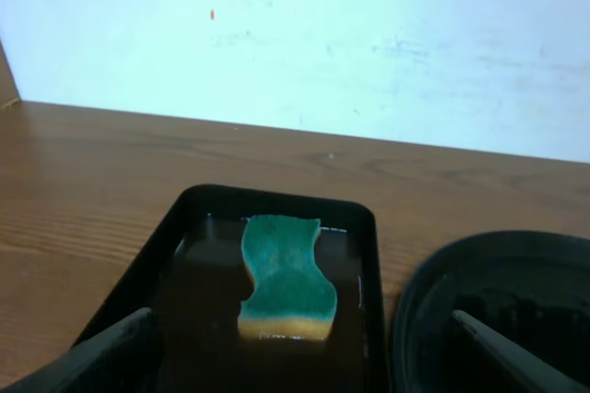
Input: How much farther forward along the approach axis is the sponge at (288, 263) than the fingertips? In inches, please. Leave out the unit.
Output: 6.8
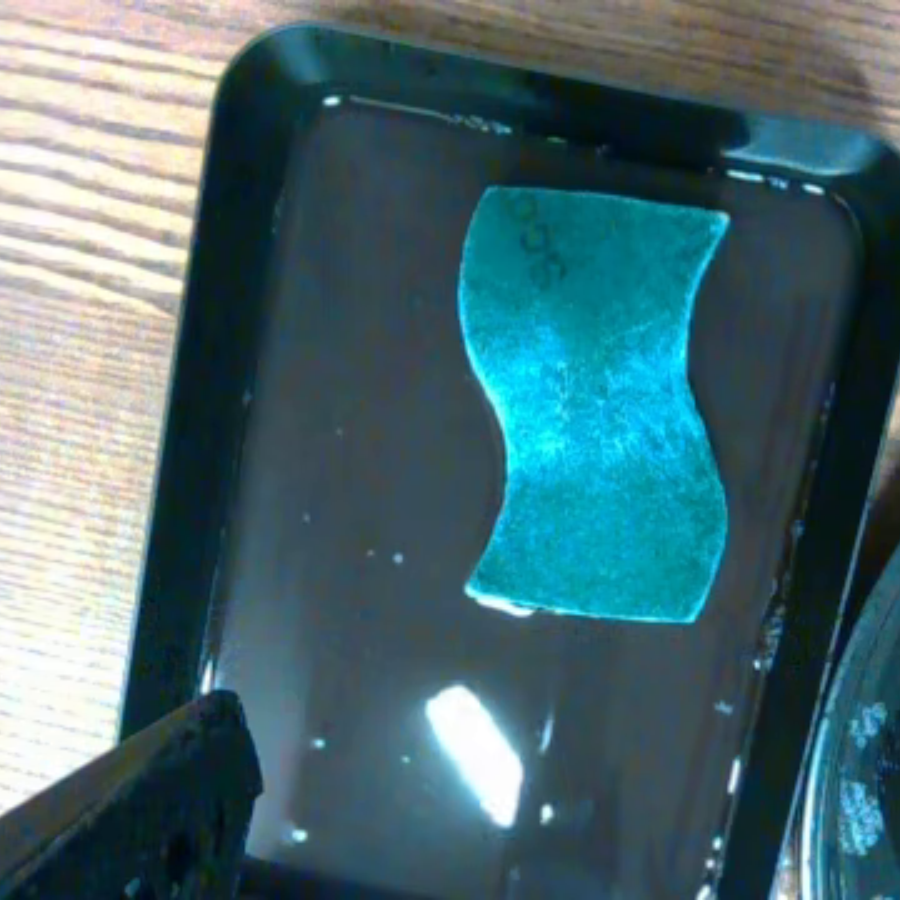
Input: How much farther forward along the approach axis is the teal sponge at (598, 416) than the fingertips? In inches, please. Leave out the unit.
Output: 5.3
